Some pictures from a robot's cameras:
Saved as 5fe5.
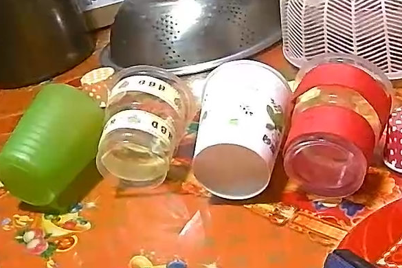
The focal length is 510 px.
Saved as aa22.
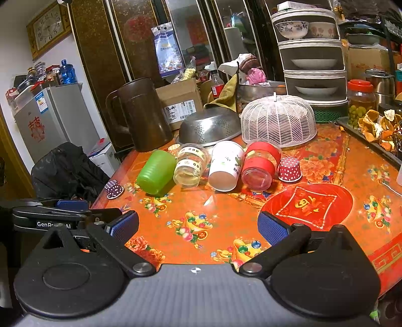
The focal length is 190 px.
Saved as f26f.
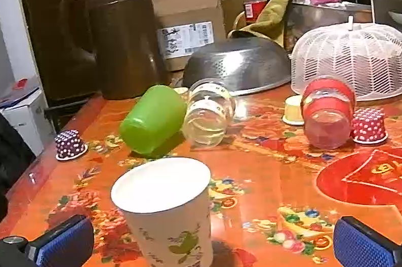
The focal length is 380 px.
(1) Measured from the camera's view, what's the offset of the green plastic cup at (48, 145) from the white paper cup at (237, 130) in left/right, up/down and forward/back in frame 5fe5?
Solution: Left by 0.127 m, down by 0.011 m, forward by 0.057 m.
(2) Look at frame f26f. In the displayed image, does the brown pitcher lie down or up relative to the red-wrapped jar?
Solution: Up.
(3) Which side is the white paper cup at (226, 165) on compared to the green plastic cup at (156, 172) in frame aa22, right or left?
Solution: Right.
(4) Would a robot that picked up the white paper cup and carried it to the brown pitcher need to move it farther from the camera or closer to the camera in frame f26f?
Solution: Farther.
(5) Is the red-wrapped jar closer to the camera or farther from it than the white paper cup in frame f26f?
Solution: Farther.
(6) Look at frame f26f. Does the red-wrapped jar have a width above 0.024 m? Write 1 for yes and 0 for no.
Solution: 1
